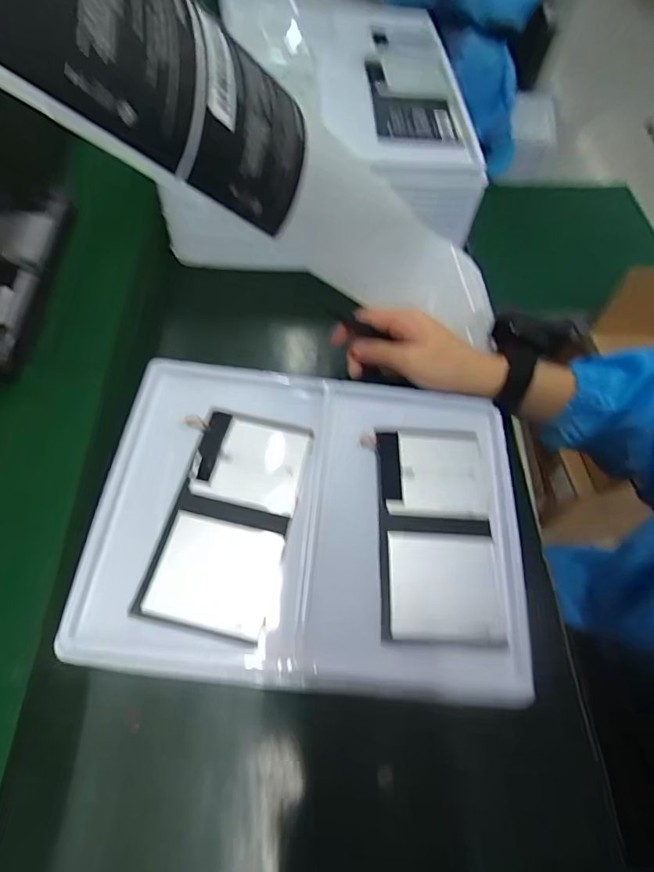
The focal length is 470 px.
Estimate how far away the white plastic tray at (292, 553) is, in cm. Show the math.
Opposite edges: (60, 622), (534, 679)
True size ≈ 38.0 cm
Size in the image = sqrt((534 - 60)^2 + (679 - 622)^2) = 477 px
Depth = focal length * true size / size in the image = 470 * 38.0 / 477 = 37.4 cm
